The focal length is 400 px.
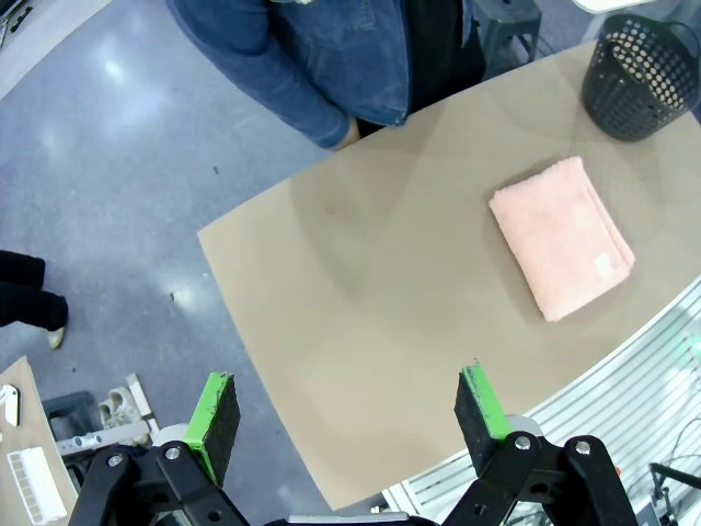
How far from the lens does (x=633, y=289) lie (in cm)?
64.1

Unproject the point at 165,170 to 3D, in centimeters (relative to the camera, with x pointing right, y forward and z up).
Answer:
(-92.2, 181.0, 49.9)

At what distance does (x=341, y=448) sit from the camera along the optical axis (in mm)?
656

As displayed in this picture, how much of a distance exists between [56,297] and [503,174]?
82.01 inches

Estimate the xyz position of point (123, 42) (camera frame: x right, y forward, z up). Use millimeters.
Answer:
(-1542, 2077, 1550)

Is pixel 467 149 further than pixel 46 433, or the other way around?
pixel 46 433

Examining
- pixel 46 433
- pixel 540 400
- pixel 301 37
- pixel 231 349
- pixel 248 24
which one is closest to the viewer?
pixel 248 24

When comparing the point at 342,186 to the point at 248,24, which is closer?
the point at 248,24

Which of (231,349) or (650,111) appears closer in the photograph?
(650,111)

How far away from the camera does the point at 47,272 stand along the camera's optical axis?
181.3 cm

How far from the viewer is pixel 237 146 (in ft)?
5.836

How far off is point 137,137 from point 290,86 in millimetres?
1762

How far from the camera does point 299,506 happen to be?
1471 millimetres

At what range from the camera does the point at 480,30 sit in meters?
1.415

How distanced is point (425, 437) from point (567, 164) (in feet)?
1.811

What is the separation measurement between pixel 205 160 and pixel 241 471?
1.443 m

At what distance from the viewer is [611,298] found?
2.113ft

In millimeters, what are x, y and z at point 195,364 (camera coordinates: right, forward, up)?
(-676, 1623, -415)

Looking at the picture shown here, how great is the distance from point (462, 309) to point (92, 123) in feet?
7.850

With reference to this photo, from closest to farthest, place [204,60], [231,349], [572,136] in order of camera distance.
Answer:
[572,136]
[231,349]
[204,60]

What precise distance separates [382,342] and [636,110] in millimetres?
654

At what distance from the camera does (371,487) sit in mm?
637

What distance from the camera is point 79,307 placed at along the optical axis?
1745 millimetres
